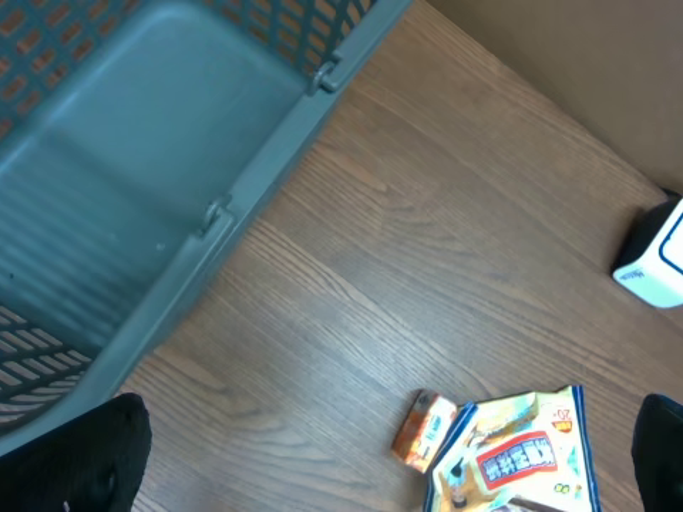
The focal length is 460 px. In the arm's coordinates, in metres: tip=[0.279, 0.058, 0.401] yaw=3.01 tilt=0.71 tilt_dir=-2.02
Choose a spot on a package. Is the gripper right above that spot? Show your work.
Package: at (512, 467)
Going straight down, the gripper lands at: (277, 368)
Gap right in the image ~ 0.243 m
Gap up in the image ~ -0.097 m
Image right, in the arm's axes = (cos(yaw), sin(yaw)) = (cos(3.01), sin(3.01)) = (-0.991, 0.131)
Image up, in the arm's axes = (-sin(yaw), cos(yaw)) = (-0.131, -0.991)
Move = gap right * image right + gap up * image up = 0.243 * (-0.991, 0.131) + (-0.097) * (-0.131, -0.991) = (-0.228, 0.128) m
Target = tip + move = (0.279, 0.058) + (-0.228, 0.128) = (0.051, 0.186) m
Length of the move = sqrt((-0.228)**2 + 0.128**2) = 0.261 m
Lined up (within 0.02 m)? 0.261 >= 0.02, so no
